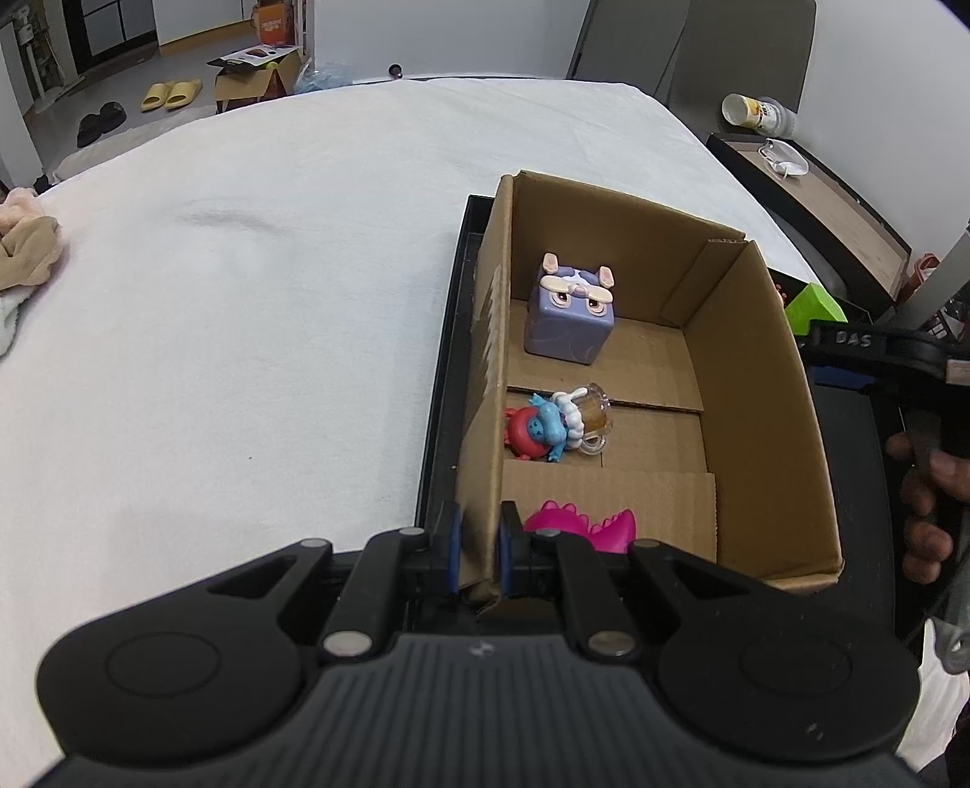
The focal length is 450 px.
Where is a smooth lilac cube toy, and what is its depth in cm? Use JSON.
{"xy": [570, 316], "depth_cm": 22.9}
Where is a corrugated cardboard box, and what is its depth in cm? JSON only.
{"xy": [782, 388], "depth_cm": 18.4}
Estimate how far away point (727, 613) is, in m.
0.06
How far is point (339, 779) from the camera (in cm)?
3.4
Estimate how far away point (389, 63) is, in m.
1.08
